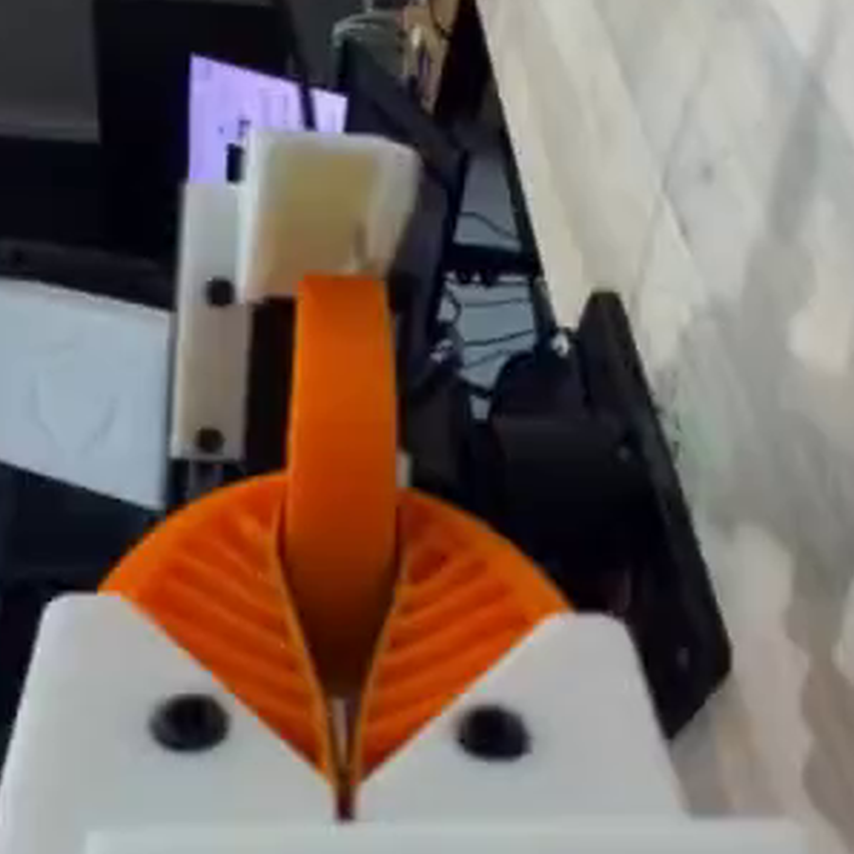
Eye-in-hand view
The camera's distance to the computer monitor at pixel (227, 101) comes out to 1.129 m.
